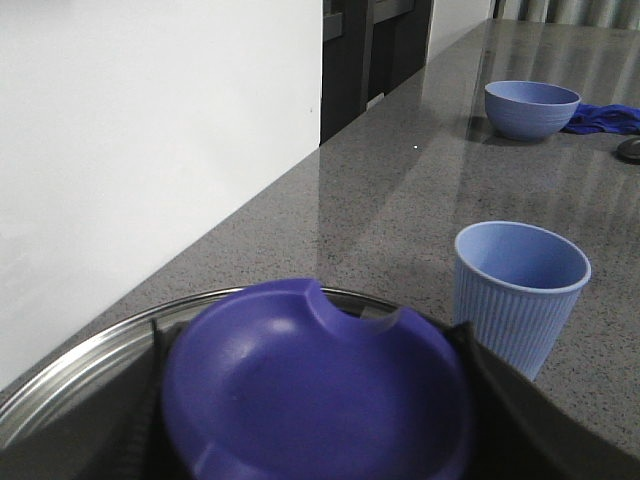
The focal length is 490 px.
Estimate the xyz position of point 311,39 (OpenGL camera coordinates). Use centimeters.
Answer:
(-1.2, 23.5, -64.6)

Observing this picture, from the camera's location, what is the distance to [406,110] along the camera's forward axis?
0.927 metres

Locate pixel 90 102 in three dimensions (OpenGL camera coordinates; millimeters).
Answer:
(-164, 84, -354)

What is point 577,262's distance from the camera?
316 millimetres

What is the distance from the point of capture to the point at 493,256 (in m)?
0.359

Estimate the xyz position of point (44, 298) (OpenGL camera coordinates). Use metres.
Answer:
(-0.199, -0.057, -0.359)

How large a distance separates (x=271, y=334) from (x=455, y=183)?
23.19 inches

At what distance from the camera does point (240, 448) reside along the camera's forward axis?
0.256 feet

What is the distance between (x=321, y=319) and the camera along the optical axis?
0.100 meters

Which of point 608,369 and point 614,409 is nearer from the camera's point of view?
point 614,409

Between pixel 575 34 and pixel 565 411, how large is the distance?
1.818 m

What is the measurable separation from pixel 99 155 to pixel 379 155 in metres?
0.439

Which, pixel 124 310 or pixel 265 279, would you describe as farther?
pixel 265 279

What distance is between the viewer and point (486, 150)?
754 mm

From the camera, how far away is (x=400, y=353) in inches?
3.68

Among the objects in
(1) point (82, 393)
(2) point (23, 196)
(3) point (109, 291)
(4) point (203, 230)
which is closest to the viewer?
(1) point (82, 393)

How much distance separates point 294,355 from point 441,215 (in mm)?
504

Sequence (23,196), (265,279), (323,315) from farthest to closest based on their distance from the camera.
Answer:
(265,279) > (23,196) > (323,315)

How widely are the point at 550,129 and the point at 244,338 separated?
2.536ft

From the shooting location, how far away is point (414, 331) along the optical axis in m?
0.095

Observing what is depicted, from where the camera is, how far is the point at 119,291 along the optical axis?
1.417 feet

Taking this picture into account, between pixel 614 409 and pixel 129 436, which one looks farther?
pixel 614 409
